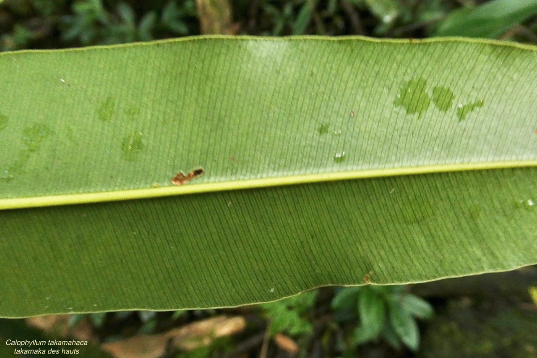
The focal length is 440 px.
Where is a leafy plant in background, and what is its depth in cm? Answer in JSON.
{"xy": [381, 313], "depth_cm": 18.2}
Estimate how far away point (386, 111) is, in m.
0.109
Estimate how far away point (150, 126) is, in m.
0.110
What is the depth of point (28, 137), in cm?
11.0
